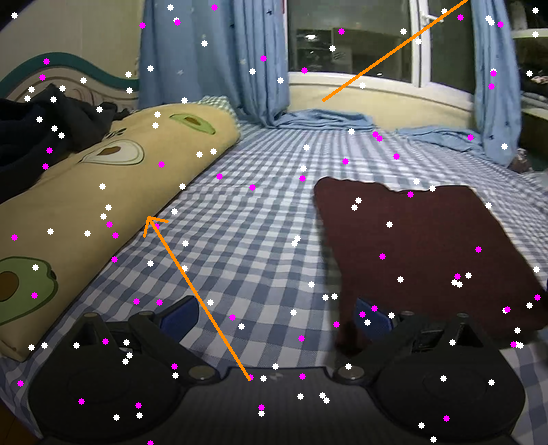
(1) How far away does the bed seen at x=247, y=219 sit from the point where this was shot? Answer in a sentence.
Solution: The depth is 40.2 cm.
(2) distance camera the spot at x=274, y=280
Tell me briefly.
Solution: 28.0 cm.
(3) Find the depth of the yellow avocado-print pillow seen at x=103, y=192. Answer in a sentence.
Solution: It's 31.4 cm away.
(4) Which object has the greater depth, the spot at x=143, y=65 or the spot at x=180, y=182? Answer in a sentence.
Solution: The farther one is the spot at x=143, y=65.
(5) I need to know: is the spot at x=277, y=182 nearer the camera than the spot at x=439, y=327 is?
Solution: No.
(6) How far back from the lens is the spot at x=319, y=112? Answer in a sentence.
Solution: I'd say 124.3 cm.
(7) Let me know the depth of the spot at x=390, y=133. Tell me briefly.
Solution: Looks like 119.3 cm.
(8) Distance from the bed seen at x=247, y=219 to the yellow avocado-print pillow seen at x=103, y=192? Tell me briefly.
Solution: Approximately 23.6 cm.
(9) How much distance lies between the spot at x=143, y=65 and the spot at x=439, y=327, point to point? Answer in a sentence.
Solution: The distance is about 176.2 cm.
